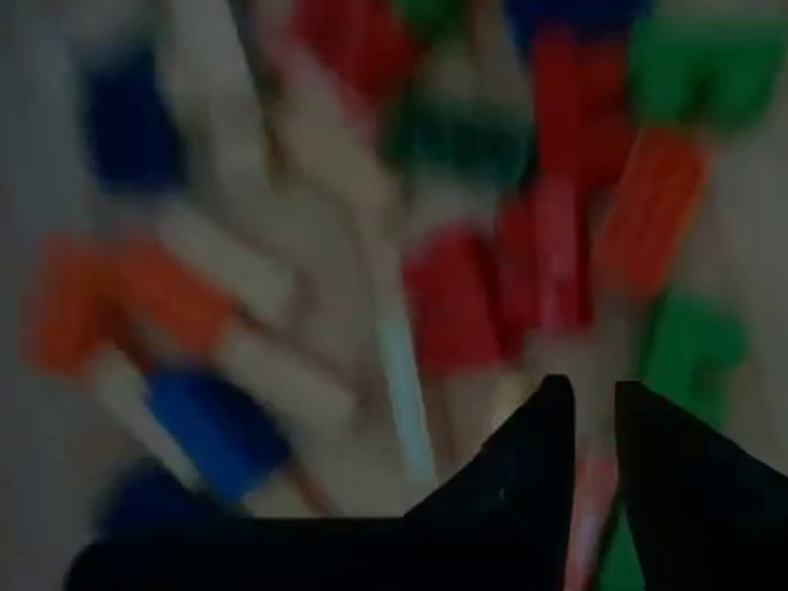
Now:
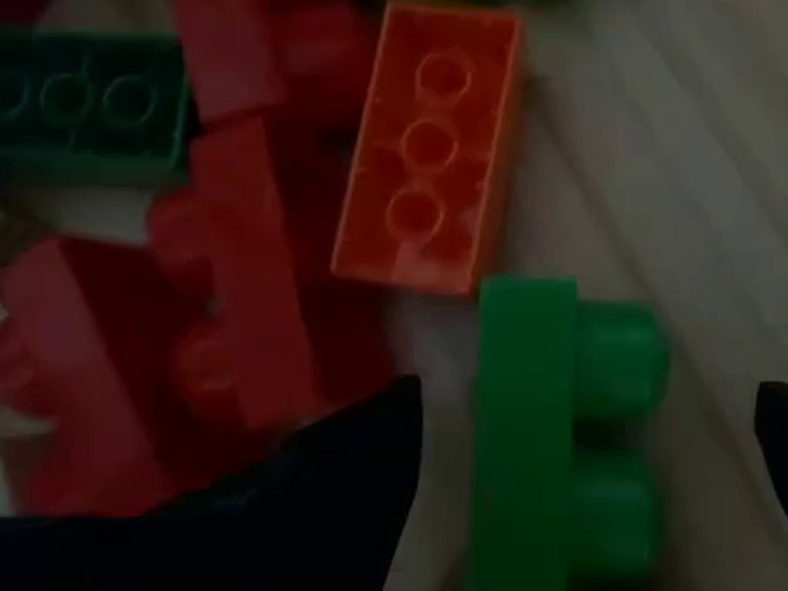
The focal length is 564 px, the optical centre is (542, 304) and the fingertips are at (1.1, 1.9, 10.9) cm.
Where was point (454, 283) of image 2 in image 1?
[651, 282]
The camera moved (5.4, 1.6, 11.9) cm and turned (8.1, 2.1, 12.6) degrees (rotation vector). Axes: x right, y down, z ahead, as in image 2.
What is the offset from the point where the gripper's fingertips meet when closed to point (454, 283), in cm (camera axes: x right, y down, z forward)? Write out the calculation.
Same point in image 1: (651, 282)
Lens distortion: small
Without the rotation = (651, 282) rotated by (-8.1, -2.1, -12.6) degrees = (631, 340)
Disparity in x = 631 - 454 = 177 px
Pixels from centre = 631 - 542 = 89 px
Depth = (focal length * move right - pixels from centre * move ahead) / disparity = (564 * 5.4 - 89 * 11.9) / 177 = (3045.6 - 1059.1) / 177 = 1986.5 / 177 = 11.2 cm
Right of the camera = (x - centre x) * depth / focal length = (454 - 542) * 11.2 / 564 = -1.7 cm
Down from the camera = (y - centre y) * depth / focal length = (283 - 304) * 11.2 / 564 = -0.4 cm
Offset = (right, down, depth) - fingertips = (-1.7, -0.4, 11.2) - (1.1, 1.9, 10.9) = (-2.8, -2.3, 0.3) cm
Is that point where the fingertips would close? no
